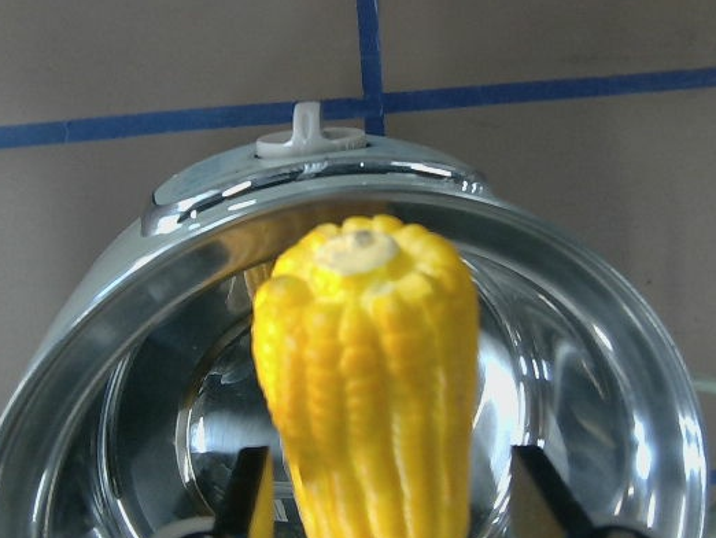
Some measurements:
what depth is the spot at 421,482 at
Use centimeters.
~17.0cm
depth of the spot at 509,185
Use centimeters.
~32.9cm
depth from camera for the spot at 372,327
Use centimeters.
~15.8cm
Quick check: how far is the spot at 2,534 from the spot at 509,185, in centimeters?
~26.2cm
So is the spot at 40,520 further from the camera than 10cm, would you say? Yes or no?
Yes
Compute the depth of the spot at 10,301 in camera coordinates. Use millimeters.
~292mm
